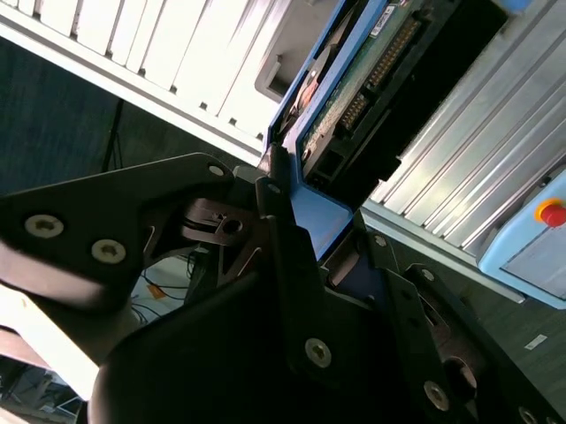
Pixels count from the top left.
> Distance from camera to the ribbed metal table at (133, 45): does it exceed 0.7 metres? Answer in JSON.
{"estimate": false}
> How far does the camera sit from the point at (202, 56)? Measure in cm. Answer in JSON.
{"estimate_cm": 40}
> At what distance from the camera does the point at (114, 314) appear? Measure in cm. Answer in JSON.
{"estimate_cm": 7}
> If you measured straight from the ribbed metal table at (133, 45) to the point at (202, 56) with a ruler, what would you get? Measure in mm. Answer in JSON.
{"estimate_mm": 78}
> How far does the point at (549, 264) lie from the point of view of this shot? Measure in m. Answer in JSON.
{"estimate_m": 0.52}
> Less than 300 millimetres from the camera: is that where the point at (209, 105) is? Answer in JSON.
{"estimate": false}
